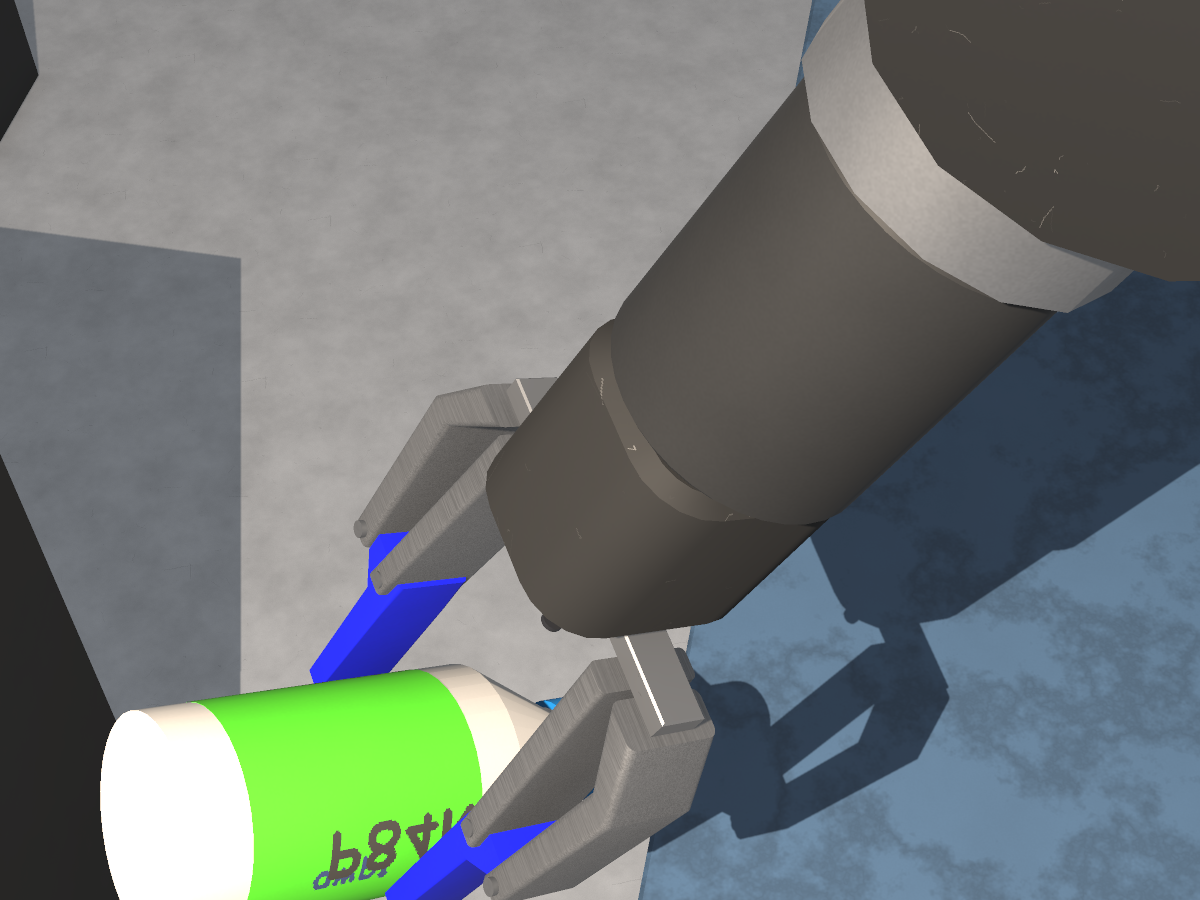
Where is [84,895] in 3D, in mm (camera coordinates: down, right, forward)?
(305, -353, 1276)

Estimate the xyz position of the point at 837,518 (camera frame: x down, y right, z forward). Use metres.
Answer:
(0.032, 0.110, 0.862)

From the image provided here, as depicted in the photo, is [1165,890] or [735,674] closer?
[1165,890]

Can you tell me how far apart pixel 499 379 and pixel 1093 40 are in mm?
1903

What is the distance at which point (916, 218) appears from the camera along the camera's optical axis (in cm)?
29.6

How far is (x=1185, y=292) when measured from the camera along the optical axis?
3.104 ft

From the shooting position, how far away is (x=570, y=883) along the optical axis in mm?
444

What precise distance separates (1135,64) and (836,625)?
58.6 cm

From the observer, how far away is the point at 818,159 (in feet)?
1.017

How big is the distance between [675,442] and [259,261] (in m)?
1.986

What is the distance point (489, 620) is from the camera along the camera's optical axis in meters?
1.943

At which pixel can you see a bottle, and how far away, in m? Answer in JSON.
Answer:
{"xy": [303, 784], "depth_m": 0.456}

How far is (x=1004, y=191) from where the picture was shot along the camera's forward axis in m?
0.282

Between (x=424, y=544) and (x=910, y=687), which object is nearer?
(x=424, y=544)

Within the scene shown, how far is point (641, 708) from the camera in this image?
398 mm

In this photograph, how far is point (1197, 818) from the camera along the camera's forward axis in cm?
76.3

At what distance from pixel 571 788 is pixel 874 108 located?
7.94 inches

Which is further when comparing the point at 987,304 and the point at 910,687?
the point at 910,687
